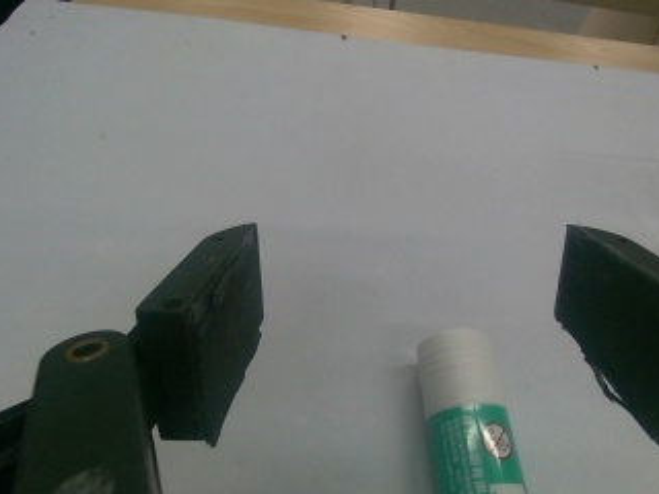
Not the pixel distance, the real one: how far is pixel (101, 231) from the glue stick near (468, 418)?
15.8 centimeters
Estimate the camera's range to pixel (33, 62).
25.7 centimeters
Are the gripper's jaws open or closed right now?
The jaws are open, with a wide gap between them.
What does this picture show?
It shows a white and green glue stick on a pale surface, seen between the two dark jaws of a gripper.
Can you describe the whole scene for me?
Two dark gripper jaws reach in from the left and right over a plain, pale surface. A tube with a white cap and a green label lies near the bottom, partly cut off by the edge of the picture. A strip of light wood runs along the far edge of the surface.
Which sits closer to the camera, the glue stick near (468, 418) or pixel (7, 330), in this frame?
the glue stick near (468, 418)
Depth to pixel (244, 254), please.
8.7 centimeters
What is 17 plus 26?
It's 43.
